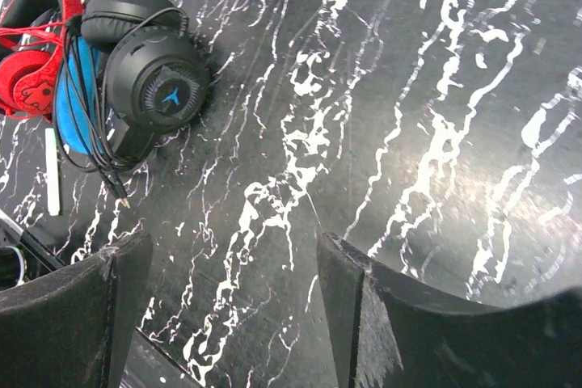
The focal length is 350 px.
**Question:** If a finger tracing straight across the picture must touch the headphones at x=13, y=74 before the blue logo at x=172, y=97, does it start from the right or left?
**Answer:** Left.

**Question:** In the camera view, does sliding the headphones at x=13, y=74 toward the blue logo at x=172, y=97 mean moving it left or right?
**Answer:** Right.

